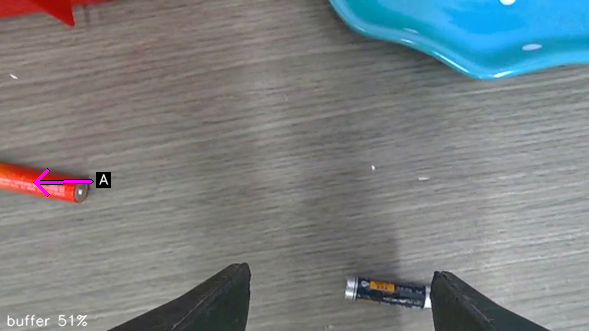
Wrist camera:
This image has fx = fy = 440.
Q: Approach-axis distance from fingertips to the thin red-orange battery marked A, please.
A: 4.1 cm
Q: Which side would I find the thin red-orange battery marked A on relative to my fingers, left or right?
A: left
